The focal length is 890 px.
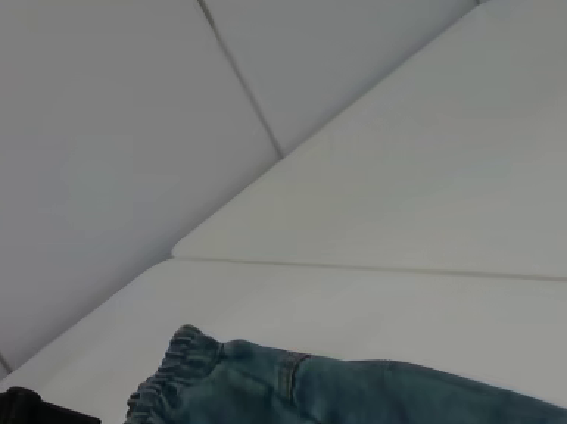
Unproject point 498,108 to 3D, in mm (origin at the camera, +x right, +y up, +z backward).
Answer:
(205, 99, -866)

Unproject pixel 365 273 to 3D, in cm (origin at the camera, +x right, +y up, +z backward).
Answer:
(6.3, -4.7, -68.5)

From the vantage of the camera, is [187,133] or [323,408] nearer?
[323,408]

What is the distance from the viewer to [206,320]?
758mm

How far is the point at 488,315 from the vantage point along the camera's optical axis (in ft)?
1.80

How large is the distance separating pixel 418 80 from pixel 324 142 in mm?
142

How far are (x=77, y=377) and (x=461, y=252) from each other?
36.2 centimetres

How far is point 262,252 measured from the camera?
0.84 m

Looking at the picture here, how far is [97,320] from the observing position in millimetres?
898

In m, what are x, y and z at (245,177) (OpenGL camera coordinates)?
(-0.045, 0.041, -1.042)

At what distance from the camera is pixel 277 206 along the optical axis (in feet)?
3.04

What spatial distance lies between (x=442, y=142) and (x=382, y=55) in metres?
0.31

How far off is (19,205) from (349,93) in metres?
0.44

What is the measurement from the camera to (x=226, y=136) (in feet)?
3.36

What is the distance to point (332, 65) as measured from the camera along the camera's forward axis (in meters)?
1.10

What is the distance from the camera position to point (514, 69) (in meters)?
0.95

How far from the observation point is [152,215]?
0.98 m

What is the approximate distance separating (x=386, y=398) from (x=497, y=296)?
0.360 ft

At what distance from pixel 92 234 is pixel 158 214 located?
0.263 feet

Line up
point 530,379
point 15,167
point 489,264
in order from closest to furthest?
point 530,379
point 489,264
point 15,167

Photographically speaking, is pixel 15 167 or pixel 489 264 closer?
pixel 489 264

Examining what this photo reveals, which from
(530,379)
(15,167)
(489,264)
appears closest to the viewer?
(530,379)
